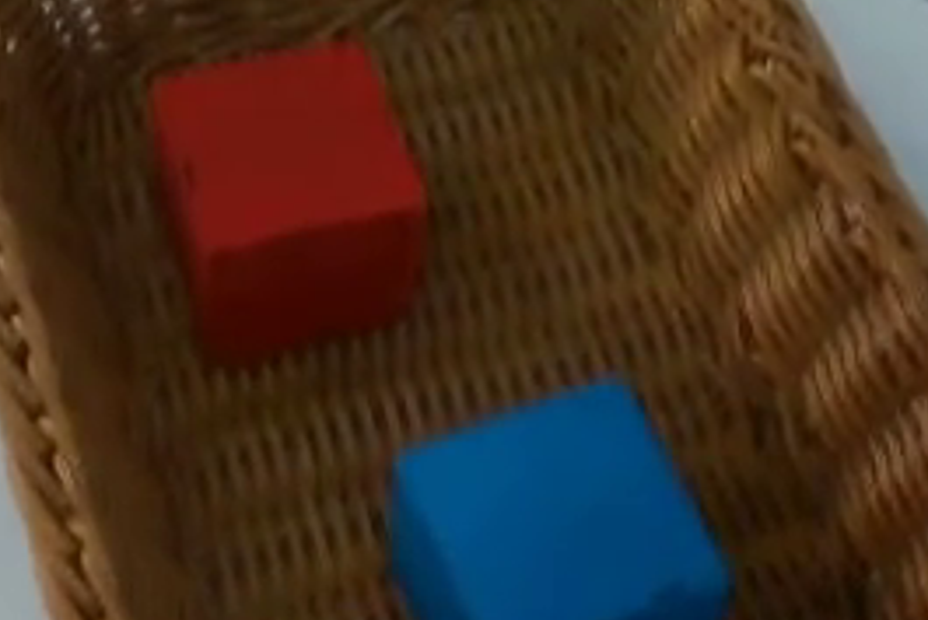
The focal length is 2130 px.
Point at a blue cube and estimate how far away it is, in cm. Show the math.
Position in the image: (562, 569)
Opposite edges: (417, 619), (696, 504)
Size in the image = √((696 - 417)² + (619 - 504)²) = 302 px
Physical size ≈ 6.2 cm
Depth = focal length · physical size / size in the image = 2130 · 6.2 / 302 = 43.7 cm
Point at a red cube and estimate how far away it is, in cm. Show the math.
Position in the image: (288, 173)
Opposite edges: (260, 56), (330, 338)
Size in the image = √((330 - 260)² + (338 - 56)²) = 291 px
Physical size ≈ 6.6 cm
Depth = focal length · physical size / size in the image = 2130 · 6.6 / 291 = 48.3 cm
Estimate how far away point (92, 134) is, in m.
0.522
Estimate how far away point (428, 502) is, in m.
0.412
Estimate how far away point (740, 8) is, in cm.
48.7
